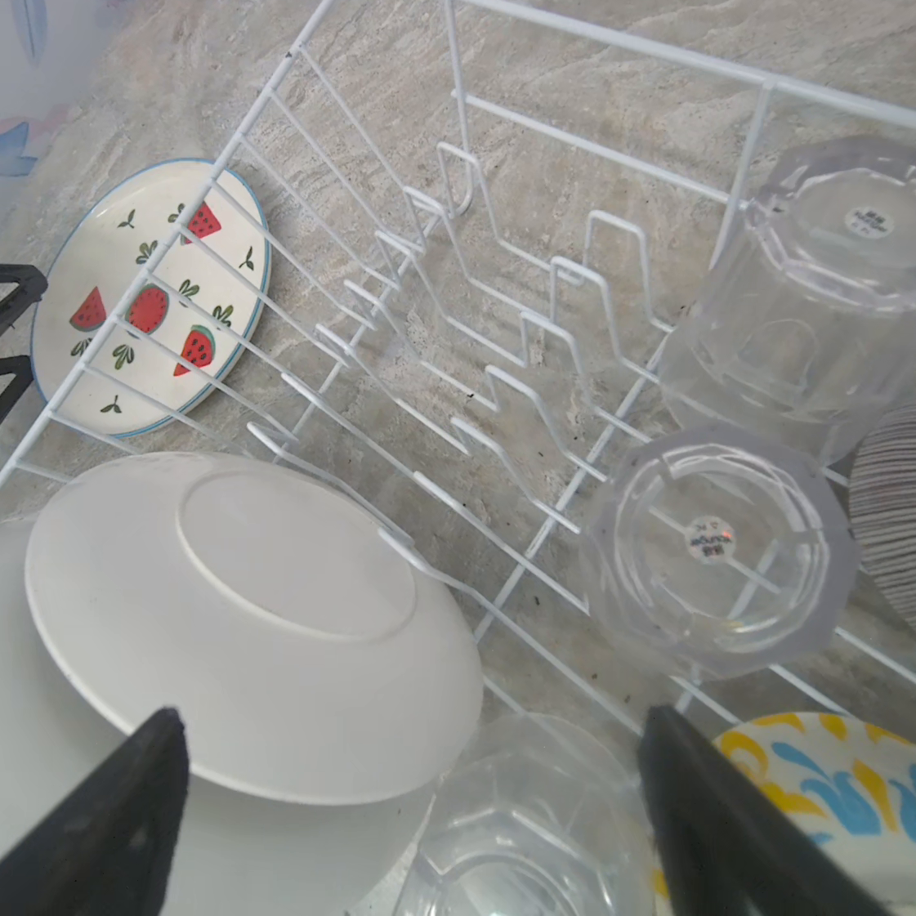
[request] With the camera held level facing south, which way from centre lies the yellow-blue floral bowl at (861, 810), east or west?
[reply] west
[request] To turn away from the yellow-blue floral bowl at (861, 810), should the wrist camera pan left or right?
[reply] left
